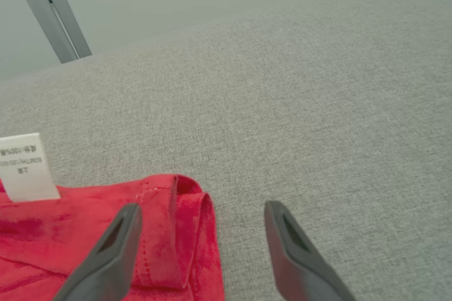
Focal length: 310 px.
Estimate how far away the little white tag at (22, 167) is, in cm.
14.3
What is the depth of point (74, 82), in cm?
31.2
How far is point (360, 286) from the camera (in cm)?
12.9
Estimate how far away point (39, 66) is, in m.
0.690
